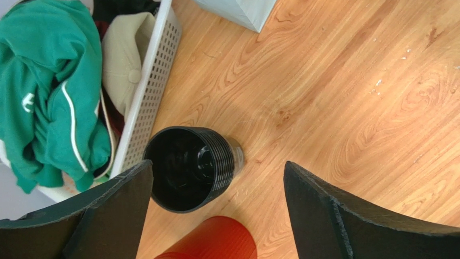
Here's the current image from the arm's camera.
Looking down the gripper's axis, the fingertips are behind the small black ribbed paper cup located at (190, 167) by 10.8 cm.
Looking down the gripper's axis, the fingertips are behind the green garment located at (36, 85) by 15.3 cm.
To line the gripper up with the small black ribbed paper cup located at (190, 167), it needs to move 3.8 cm to the left.
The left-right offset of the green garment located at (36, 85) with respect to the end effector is 21.1 cm to the left.
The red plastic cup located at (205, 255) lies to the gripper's left.
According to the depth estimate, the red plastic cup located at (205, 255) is 29.2 cm from the camera.
